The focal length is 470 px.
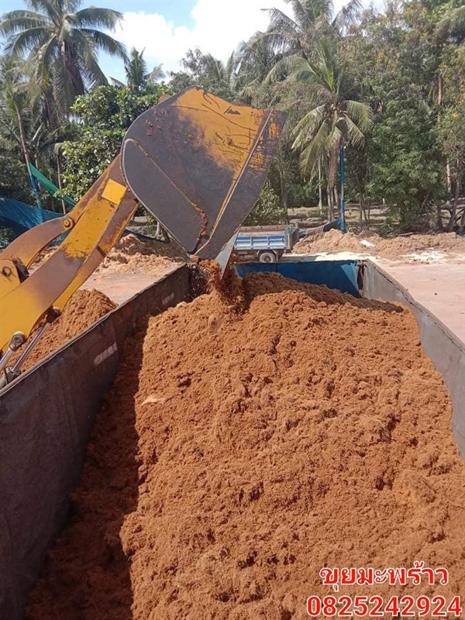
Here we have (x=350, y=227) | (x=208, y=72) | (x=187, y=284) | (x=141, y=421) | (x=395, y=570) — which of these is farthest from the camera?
(x=208, y=72)

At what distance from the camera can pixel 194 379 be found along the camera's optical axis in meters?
3.43

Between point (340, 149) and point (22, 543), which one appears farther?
point (340, 149)

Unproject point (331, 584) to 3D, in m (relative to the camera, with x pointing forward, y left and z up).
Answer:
(2.21, -0.46, -1.29)

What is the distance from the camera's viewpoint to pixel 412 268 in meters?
13.2

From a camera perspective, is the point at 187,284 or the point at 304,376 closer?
the point at 304,376

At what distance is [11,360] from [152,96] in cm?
1295

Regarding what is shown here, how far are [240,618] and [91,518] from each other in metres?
1.06

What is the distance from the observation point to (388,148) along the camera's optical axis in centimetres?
1809

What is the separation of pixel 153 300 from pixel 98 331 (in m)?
1.47

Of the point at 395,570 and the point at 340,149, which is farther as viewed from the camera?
the point at 340,149

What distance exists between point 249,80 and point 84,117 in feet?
50.4

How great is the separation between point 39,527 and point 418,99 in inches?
773

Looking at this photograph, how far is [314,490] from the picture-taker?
2.59m

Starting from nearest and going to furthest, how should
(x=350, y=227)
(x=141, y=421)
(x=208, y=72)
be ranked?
(x=141, y=421) < (x=350, y=227) < (x=208, y=72)

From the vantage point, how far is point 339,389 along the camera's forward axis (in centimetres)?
324

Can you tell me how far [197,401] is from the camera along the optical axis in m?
3.27

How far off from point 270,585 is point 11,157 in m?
21.6

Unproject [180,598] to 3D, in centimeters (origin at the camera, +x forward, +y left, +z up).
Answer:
(219, 24, -134)

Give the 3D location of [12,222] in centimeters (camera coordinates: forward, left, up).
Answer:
(1764, 820, 328)

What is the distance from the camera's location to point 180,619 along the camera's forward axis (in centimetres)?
210

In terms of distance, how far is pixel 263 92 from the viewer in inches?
851

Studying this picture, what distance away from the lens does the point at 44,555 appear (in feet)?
8.02
